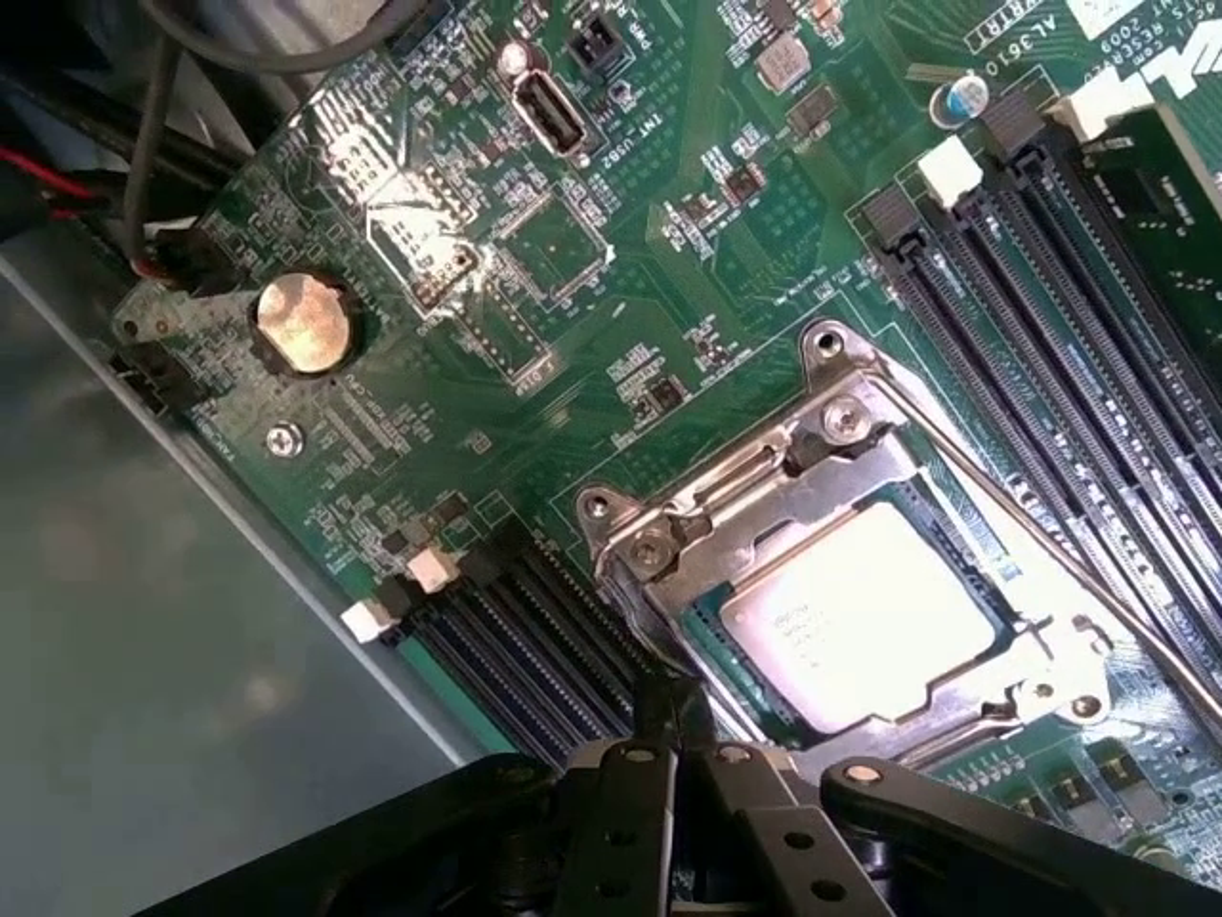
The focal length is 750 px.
how far away is the green motherboard at column 442, row 251 from the camera in this shot
Use mm. Tell me briefly.
Answer: Estimated at 147 mm.
Could you estimate how far the cpu at column 863, row 612 is from the camera? Use mm. Tell me briefly.
Answer: It's roughly 149 mm from the lens.
I need the width of the cpu at column 863, row 612. Use mm. Tell me briefly.
Answer: 43 mm
Estimate the distance that separates the green motherboard at column 442, row 251 and the cpu at column 863, row 612. Use mm. Tell me briefly.
Answer: They're about 110 mm apart.
